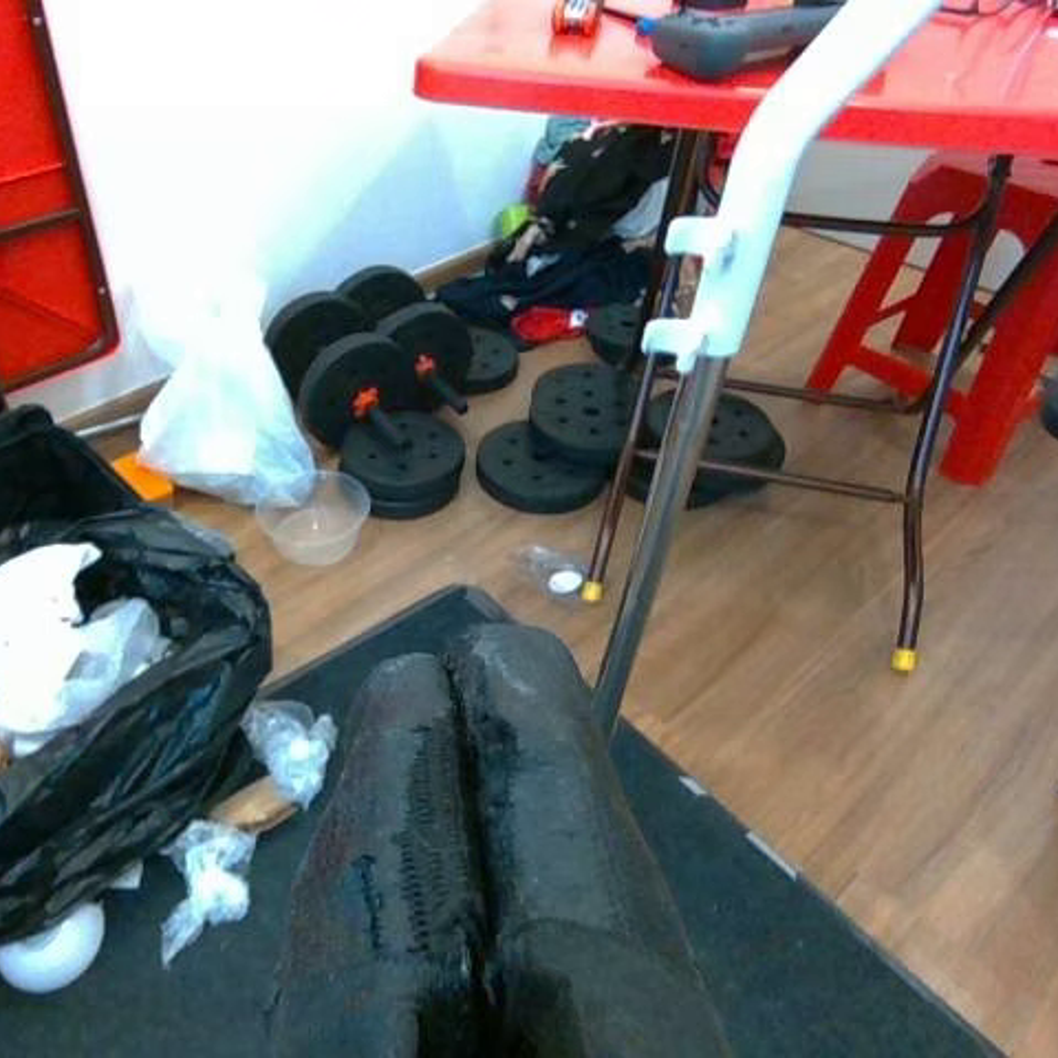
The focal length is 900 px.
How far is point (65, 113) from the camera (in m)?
1.176
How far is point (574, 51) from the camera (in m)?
0.782
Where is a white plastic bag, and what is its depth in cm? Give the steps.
Pixel: (217, 428)
Edges: (181, 305), (239, 501)
Span in pixels = √((239 - 181)² + (501 - 305)²) = 204 px
True span ≈ 31.4 cm
Depth = focal length · true span / span in pixels = 900 · 31.4 / 204 = 138.5 cm
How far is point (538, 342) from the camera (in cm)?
180.6
